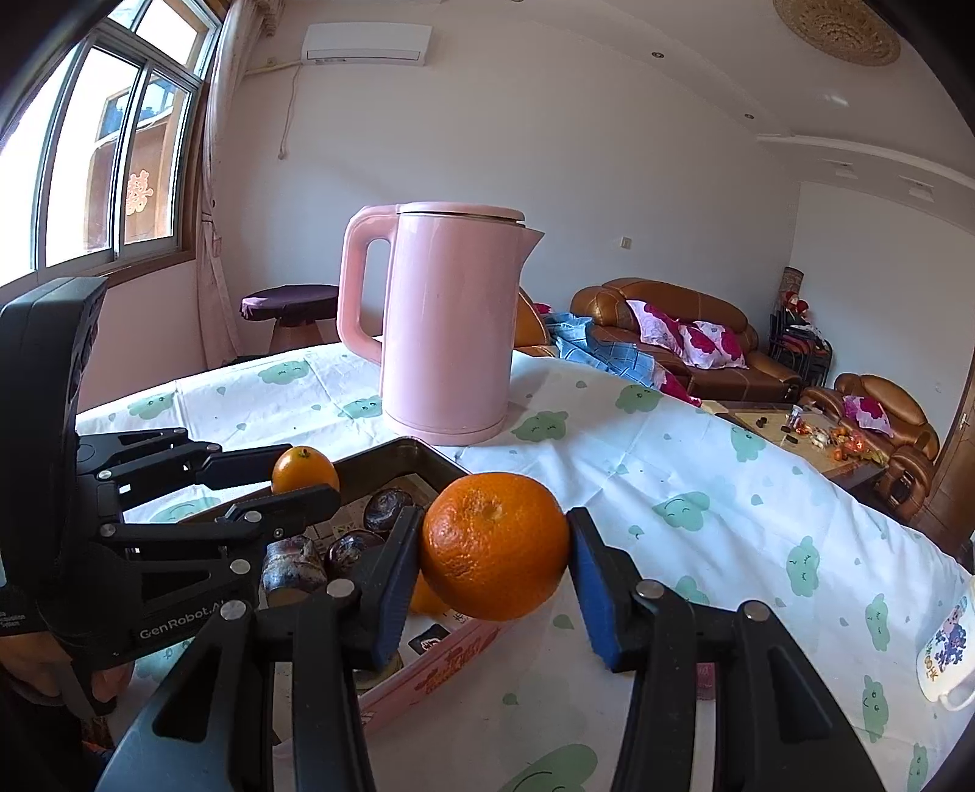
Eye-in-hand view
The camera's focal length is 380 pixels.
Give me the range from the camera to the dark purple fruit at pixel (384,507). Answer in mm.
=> Somewhere near 240 mm.
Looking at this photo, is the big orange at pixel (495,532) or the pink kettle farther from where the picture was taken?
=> The pink kettle, I'd say.
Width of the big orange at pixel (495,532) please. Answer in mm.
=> Just about 42 mm.
